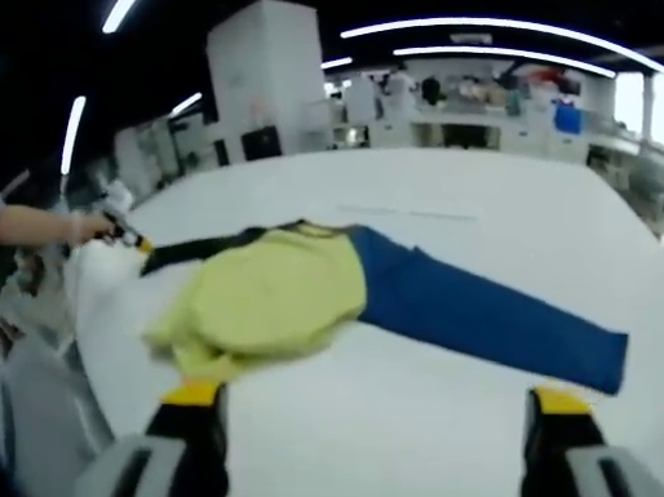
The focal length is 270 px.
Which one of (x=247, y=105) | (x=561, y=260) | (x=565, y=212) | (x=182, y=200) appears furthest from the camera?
(x=247, y=105)

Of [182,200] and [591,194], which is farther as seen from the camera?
[182,200]

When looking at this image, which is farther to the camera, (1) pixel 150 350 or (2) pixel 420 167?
(2) pixel 420 167

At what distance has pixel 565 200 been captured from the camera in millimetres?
453

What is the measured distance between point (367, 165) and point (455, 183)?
349mm

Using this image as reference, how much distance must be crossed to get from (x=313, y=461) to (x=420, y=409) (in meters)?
0.101

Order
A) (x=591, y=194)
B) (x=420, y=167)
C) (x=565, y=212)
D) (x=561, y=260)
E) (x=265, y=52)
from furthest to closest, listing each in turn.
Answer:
1. (x=265, y=52)
2. (x=420, y=167)
3. (x=591, y=194)
4. (x=565, y=212)
5. (x=561, y=260)

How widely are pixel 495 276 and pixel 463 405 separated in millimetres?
190

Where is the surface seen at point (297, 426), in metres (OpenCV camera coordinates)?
(-0.036, 0.155, 0.200)

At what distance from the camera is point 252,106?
2.656 meters

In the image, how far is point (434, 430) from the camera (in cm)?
16.9

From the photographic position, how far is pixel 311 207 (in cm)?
63.4

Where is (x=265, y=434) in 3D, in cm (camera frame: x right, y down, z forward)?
(-6.6, 16.4, 19.6)

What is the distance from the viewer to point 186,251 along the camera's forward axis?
56.5 centimetres

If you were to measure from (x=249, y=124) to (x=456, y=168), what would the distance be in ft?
9.048

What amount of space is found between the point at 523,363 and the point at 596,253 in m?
0.283

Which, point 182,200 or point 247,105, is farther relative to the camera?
point 247,105

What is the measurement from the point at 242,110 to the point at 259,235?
114.46 inches

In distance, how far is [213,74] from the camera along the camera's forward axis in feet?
8.734

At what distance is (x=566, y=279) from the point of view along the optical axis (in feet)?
0.861

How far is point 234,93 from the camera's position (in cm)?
269.3

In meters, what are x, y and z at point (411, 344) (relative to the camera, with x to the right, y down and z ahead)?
(0.079, 0.097, 0.253)

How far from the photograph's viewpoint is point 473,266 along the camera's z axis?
1.094ft
